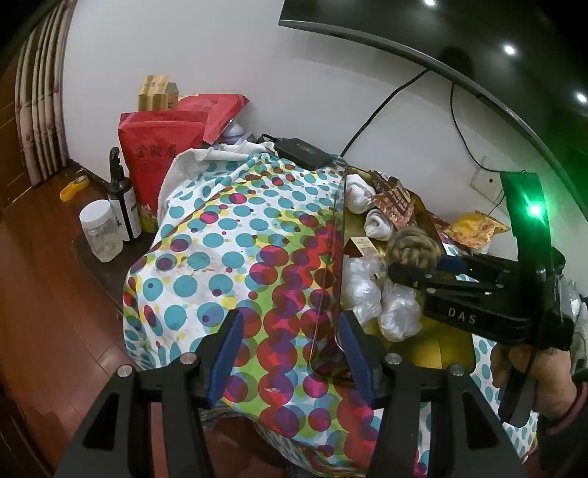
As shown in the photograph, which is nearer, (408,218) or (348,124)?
(408,218)

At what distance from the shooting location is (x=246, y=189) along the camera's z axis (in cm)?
33.8

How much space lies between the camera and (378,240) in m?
0.309

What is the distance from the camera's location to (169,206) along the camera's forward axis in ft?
0.991

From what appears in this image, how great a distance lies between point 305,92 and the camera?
0.433 meters

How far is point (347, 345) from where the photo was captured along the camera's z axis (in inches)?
3.81

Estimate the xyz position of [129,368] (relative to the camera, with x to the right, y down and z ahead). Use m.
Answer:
(-0.061, 0.043, 0.061)

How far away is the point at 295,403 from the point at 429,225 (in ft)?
1.038

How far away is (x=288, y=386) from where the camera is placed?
159mm

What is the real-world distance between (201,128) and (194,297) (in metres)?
0.289

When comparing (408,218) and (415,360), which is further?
(408,218)

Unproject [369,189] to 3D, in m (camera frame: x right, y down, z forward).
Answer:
(0.127, -0.103, 0.332)

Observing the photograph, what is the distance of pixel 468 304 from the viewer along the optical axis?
0.338ft

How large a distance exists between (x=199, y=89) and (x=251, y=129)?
0.239 metres

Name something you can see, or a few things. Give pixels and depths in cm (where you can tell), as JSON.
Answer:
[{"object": "ball", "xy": [413, 248], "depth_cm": 18.7}, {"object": "dark bottle", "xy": [123, 199], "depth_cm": 32.3}, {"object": "polka-dot cloth", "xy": [228, 257], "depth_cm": 23.8}, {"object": "clear jar", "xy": [99, 235]}, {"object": "tray", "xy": [452, 342], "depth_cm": 19.2}]

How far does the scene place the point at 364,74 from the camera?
1.167 feet

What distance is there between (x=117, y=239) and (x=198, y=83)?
20.17 inches

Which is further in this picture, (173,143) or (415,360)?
(173,143)
